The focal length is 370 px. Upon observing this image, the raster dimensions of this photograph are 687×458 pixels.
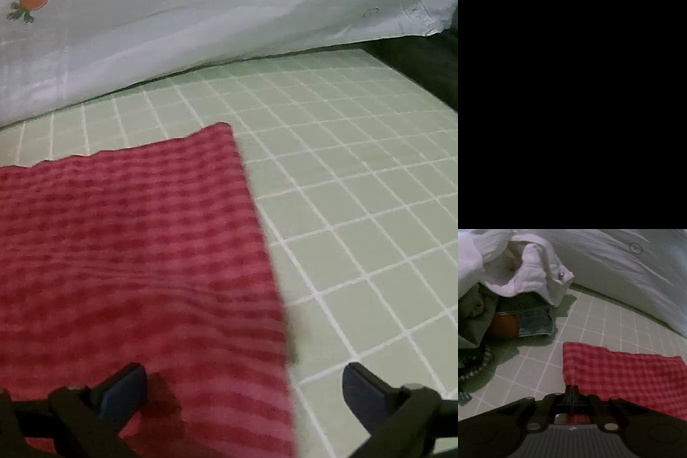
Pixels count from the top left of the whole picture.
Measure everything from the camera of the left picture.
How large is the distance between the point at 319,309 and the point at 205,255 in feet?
0.265

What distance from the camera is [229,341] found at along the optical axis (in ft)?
0.613

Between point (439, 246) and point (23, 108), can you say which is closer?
point (439, 246)

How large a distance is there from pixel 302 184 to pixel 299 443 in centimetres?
20.5

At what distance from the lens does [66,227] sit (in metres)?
0.262

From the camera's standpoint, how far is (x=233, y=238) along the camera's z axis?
255 millimetres

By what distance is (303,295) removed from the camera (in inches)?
9.19

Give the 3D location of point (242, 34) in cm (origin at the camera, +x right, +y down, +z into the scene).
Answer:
(1.3, -24.2, 41.8)

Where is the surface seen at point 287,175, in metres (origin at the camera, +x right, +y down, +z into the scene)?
(0.050, -0.047, 0.316)

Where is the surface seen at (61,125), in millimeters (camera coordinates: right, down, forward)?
(-188, -120, 381)

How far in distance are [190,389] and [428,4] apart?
25.69 inches

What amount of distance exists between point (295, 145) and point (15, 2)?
0.325m

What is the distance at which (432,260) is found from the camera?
0.827 ft

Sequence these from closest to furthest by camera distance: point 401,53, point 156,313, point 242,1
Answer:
point 156,313 < point 242,1 < point 401,53

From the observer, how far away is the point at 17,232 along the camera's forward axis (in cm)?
25.7

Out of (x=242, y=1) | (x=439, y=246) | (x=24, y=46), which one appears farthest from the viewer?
(x=242, y=1)

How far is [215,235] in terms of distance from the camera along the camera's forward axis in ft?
0.846

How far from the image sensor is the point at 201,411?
0.517ft

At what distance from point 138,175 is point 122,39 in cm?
18.3

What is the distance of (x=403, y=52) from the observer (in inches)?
20.26

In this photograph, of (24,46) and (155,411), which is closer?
(155,411)

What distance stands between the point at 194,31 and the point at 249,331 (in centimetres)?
35.2
